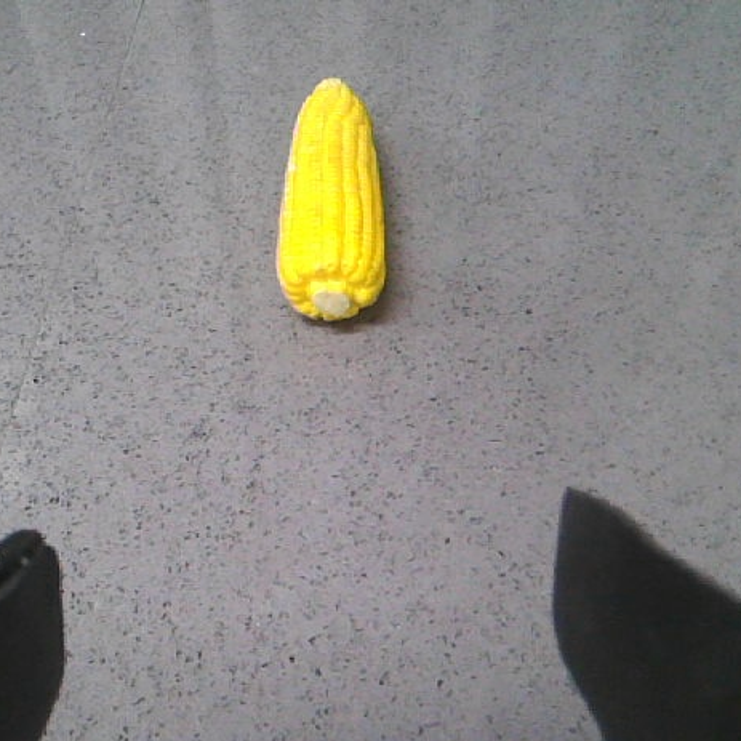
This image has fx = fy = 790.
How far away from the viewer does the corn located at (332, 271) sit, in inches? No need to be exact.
14 inches
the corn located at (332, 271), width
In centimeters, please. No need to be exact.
5 centimeters
